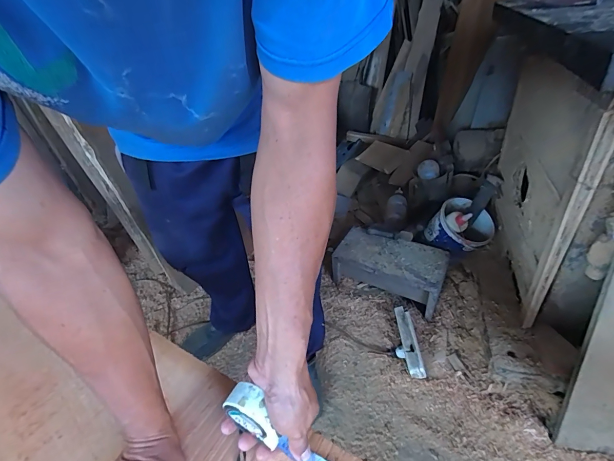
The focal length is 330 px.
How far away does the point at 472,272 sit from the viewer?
3.723 feet

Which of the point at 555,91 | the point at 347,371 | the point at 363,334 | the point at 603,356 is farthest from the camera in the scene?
the point at 363,334

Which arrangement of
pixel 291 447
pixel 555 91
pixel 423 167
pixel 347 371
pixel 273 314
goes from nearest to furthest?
pixel 273 314, pixel 291 447, pixel 555 91, pixel 347 371, pixel 423 167

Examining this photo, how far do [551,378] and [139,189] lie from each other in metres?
1.018

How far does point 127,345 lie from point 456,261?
1.126m

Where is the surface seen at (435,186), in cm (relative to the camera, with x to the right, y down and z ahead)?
(55.0, -18.7, 140.1)

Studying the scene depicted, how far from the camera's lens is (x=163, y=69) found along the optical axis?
0.810 ft

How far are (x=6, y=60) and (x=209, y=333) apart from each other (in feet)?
3.088

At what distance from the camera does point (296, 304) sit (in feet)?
1.050

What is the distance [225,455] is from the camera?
1.251 feet

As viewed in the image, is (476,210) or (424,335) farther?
(476,210)

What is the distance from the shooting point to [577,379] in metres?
0.659

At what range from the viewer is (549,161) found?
29.00 inches

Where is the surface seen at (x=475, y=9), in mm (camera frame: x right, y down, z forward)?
(711, -930, 1382)

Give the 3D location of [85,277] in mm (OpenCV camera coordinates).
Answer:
(-200, 42, 296)

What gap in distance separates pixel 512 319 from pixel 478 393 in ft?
0.731

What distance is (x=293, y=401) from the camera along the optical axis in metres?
0.320

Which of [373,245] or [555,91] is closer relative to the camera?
[555,91]

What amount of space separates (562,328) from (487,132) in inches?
39.93

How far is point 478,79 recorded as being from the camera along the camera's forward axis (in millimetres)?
1412

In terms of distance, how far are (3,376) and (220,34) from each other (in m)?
0.607

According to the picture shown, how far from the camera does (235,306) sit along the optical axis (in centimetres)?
105.4

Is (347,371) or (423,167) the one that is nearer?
(347,371)
